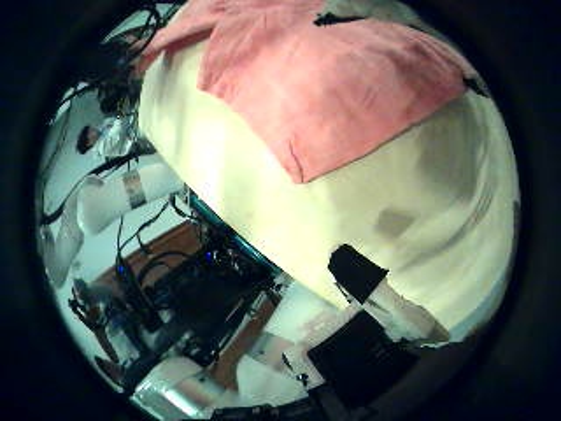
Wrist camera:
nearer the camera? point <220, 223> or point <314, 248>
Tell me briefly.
Point <314, 248> is the nearer one.
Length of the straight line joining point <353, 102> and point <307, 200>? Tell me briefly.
It's about 89 millimetres.
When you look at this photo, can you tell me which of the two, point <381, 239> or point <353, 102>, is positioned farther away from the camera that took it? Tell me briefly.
Point <381, 239> lies farther out.
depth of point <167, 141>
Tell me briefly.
Close to 223 millimetres.
